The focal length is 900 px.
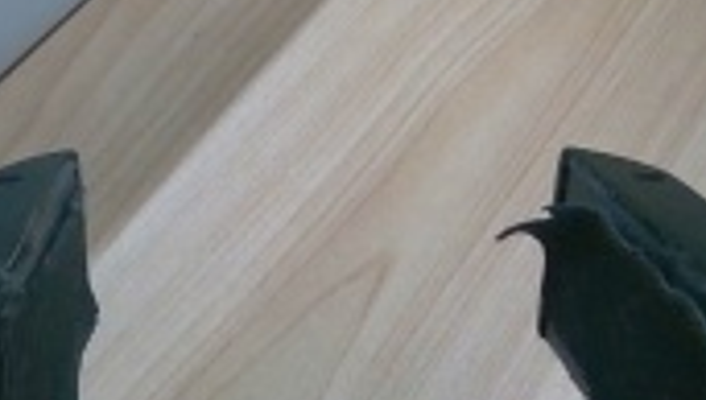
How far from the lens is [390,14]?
23.1 cm

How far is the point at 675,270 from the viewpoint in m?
0.086

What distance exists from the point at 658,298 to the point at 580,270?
1.5cm

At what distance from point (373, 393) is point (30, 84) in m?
0.104

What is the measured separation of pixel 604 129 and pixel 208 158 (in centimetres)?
9.7

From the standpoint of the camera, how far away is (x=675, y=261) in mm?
86

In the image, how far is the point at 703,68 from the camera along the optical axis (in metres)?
0.242

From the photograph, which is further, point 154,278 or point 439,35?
point 439,35

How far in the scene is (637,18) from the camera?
24.6 centimetres

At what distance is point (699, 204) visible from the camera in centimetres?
9.6

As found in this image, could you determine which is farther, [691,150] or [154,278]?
[691,150]

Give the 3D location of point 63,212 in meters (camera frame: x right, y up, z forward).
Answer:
(-0.032, -0.001, 0.095)

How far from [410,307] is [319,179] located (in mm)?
36

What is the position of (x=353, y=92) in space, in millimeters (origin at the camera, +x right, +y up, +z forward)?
(-1, 26, 218)

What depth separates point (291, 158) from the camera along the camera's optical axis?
0.206 m

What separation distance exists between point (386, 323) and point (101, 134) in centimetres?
7.6

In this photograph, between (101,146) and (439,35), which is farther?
(439,35)

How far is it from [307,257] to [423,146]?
41mm

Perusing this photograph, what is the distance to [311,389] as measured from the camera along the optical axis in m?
0.183

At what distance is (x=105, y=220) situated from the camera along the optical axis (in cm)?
19.0

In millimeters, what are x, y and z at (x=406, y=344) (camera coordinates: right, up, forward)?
(11, -31, 191)
